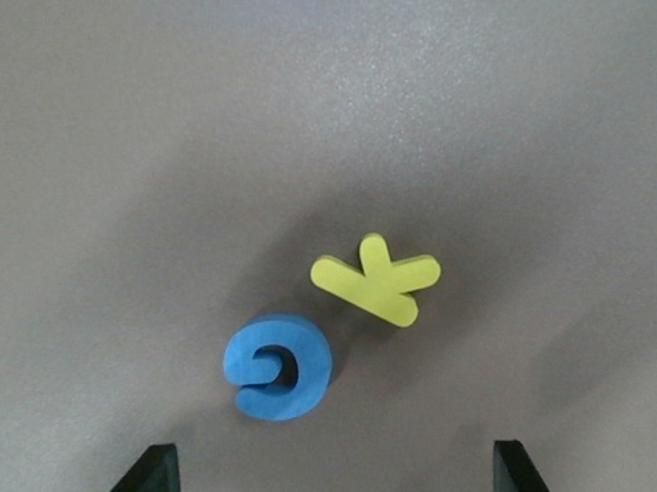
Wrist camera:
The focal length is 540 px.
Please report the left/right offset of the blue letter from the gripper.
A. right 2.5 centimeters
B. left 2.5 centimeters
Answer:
B
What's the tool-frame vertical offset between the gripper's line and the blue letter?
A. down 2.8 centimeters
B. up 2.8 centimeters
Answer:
B
